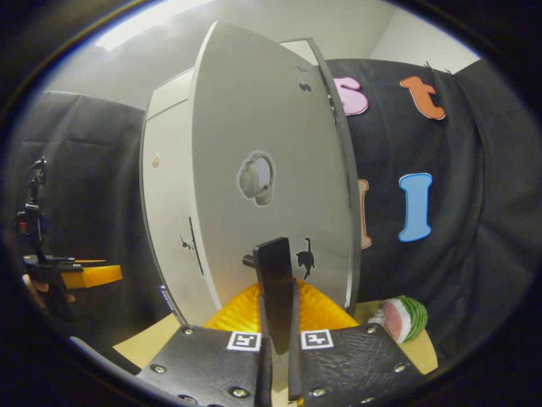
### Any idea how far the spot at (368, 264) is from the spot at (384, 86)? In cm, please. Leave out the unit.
84.3

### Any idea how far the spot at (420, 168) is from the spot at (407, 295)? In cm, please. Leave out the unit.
68.0

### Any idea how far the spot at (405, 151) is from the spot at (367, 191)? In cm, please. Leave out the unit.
23.4

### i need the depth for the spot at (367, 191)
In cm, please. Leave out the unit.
60.6

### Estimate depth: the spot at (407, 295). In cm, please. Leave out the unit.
60.1

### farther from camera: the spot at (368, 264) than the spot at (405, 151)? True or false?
True

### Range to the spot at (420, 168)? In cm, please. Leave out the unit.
49.4

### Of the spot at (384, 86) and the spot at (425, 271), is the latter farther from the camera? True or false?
True

